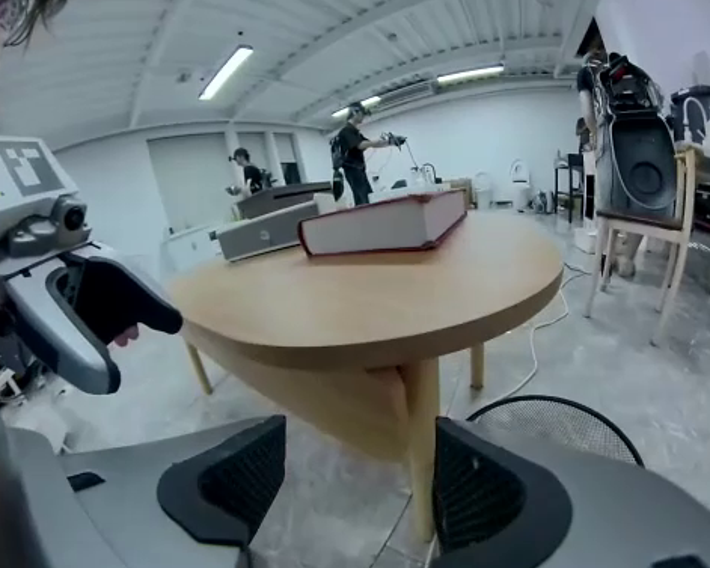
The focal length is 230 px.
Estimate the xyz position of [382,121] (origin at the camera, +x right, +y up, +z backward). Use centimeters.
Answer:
(67.8, 412.3, -517.4)

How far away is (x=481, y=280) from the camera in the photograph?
0.431 ft

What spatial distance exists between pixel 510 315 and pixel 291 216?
0.401m

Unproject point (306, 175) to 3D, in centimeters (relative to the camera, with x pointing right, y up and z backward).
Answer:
(-117.3, 269.8, -536.0)

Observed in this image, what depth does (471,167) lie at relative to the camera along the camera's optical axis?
15.122 ft

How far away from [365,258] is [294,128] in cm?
631.8

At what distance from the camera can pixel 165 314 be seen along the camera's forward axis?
15.2cm

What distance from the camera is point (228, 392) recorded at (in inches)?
28.62

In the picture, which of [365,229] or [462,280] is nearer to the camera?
[462,280]

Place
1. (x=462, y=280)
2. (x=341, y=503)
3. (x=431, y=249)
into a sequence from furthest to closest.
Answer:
(x=341, y=503), (x=431, y=249), (x=462, y=280)

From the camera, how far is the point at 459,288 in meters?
0.129

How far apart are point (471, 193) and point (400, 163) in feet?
6.162

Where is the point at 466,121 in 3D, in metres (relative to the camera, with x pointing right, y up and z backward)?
(2.412, 3.624, -4.224)

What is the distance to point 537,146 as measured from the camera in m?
3.634

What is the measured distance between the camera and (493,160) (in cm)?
427.3

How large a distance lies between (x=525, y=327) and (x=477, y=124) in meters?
5.384

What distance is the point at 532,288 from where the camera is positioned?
10.8 cm

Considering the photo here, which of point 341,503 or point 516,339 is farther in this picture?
point 516,339

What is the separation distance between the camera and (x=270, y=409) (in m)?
0.625

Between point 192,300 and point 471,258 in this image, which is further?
point 192,300

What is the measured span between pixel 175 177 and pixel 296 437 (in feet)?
15.470

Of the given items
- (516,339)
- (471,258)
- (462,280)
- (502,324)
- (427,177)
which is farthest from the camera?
(427,177)

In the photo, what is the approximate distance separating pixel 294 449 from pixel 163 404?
2.271 ft
